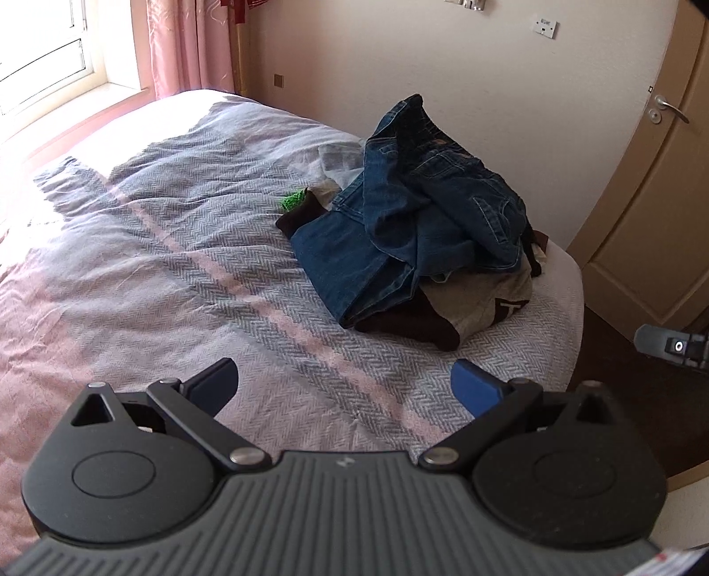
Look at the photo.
what is the distance from camera to pixel (290, 102) minus the distance to pixel (270, 307)

1413 mm

How far back from the lens is pixel (518, 110)?

1081 mm

Distance of pixel (275, 163) from the lens?

676 mm

I want to know how far pixel (530, 231) is from the camera.

587 mm

How far is pixel (275, 163) to pixel (169, 544)?

732 mm

pixel (169, 544) vs pixel (433, 169), which is further away

pixel (433, 169)

